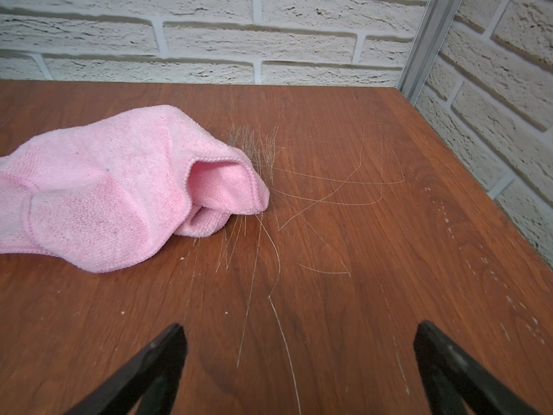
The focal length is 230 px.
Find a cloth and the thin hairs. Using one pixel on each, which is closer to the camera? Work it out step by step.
Cloth: at (99, 194), depth ≈ 16.8 cm
Thin hairs: at (261, 150), depth ≈ 26.3 cm
Comparison: 16.8 < 26.3
Answer: cloth
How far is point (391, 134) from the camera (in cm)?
31.5
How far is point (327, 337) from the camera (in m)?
0.154
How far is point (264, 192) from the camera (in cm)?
18.4
